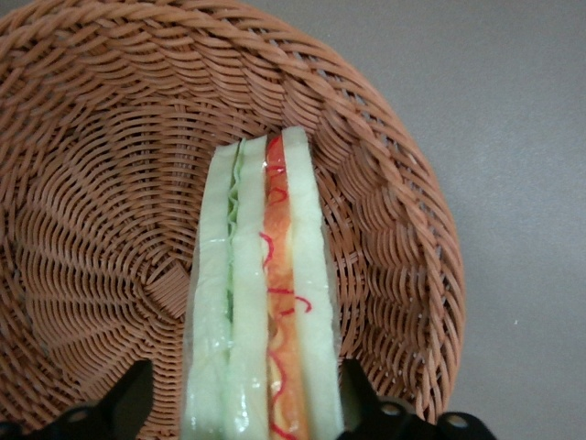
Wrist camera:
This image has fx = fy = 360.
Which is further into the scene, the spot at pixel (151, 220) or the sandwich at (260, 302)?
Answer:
spot at pixel (151, 220)
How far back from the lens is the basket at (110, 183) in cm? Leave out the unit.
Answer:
21
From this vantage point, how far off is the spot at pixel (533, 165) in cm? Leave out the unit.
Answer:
19
